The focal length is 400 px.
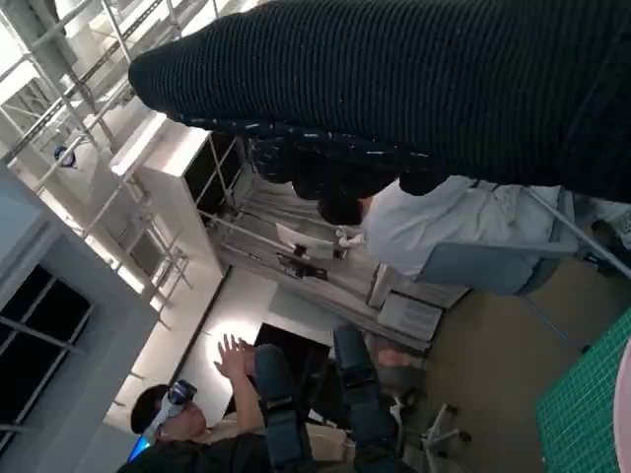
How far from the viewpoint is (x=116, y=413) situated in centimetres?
371.6

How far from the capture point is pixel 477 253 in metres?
1.240

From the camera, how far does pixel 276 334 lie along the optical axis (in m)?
4.009

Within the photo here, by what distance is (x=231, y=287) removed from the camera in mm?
4428

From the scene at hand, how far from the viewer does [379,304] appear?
13.147ft

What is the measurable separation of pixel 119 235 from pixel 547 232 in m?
2.944

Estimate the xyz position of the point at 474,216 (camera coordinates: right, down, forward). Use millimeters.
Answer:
(516, -61, 1274)

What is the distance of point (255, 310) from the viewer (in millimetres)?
4311

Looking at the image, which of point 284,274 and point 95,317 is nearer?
point 95,317

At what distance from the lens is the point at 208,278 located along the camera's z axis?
14.404 ft

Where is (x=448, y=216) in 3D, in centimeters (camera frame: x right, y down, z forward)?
(43.2, -6.1, 127.8)

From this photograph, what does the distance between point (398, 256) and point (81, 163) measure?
7.018ft

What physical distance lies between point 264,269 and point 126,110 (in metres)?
2.161

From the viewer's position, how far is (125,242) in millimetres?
3174

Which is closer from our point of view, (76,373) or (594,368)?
(594,368)

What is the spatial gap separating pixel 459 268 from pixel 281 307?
10.488 ft

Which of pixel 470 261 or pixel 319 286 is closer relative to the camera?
pixel 470 261
